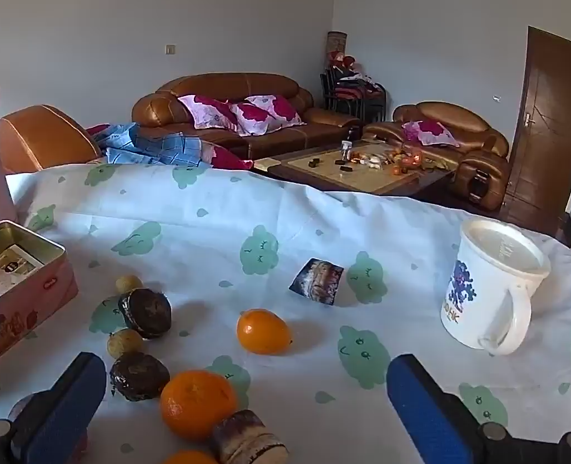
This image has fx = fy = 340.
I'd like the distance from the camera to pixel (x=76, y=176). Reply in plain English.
The range from the camera to pixel (x=76, y=176) is 0.42 meters.
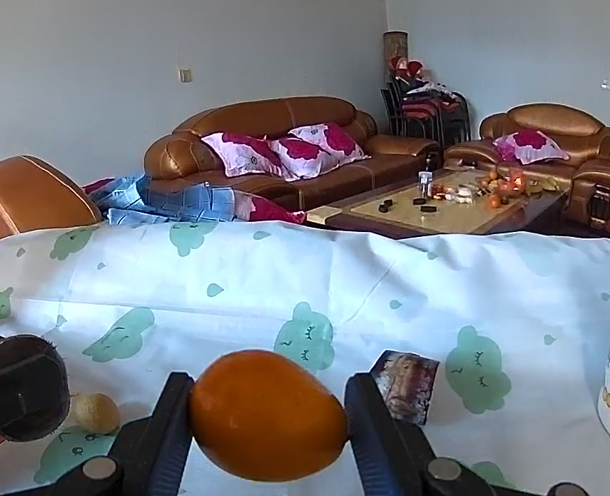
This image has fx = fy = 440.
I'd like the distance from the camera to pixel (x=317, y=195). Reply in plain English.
The range from the camera to pixel (x=317, y=195) is 2.41 meters.
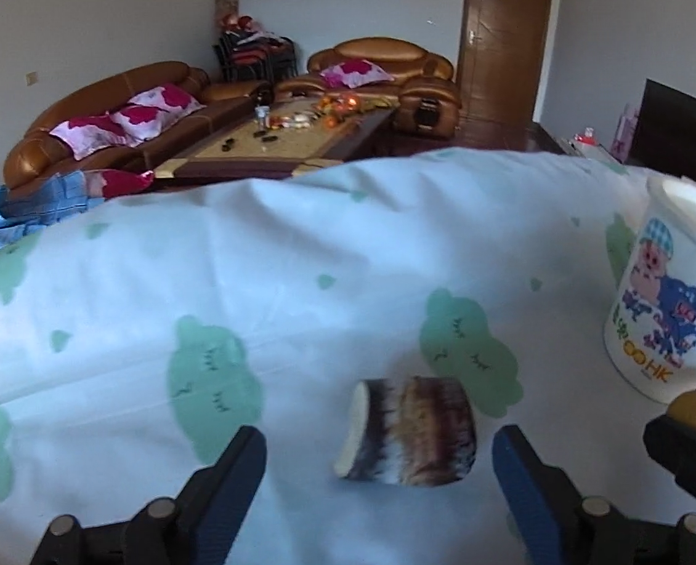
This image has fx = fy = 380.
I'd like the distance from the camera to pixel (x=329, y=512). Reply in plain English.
The range from the camera to pixel (x=329, y=512) is 0.12 meters.
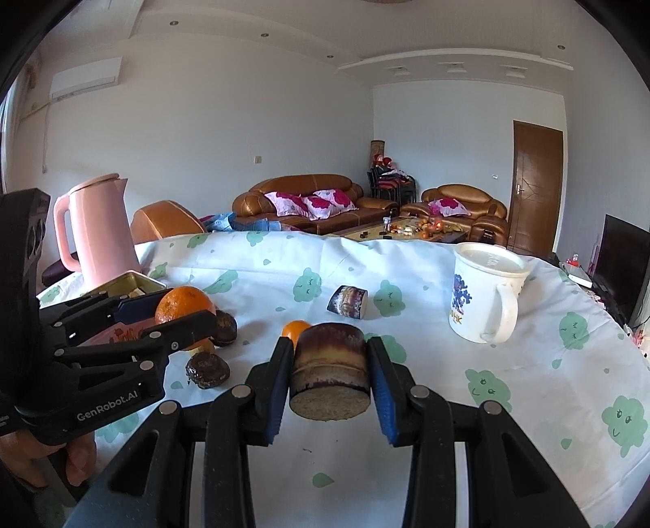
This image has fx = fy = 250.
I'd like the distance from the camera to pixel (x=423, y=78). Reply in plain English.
The range from the camera to pixel (x=423, y=78) is 3.03 meters.
